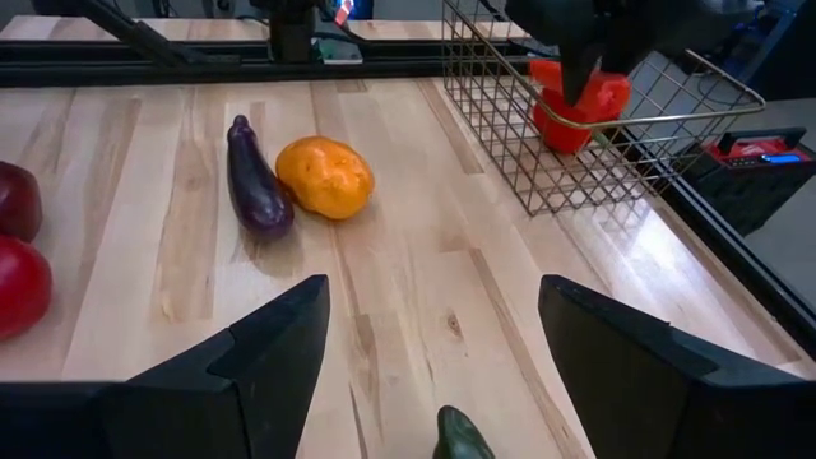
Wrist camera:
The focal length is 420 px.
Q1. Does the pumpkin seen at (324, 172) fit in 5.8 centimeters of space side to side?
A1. Nope

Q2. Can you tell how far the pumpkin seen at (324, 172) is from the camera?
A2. ~13.2 inches

